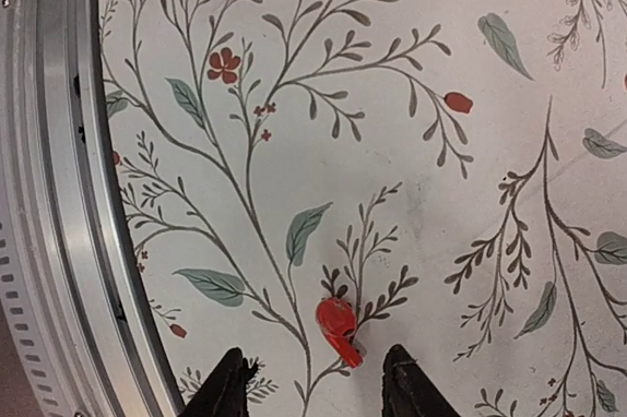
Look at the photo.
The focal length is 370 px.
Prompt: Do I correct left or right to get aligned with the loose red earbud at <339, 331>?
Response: right

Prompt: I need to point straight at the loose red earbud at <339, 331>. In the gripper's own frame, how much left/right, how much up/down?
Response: 1.0 centimeters right, then 2.7 centimeters down

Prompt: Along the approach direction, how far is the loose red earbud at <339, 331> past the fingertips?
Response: roughly 3.5 centimeters

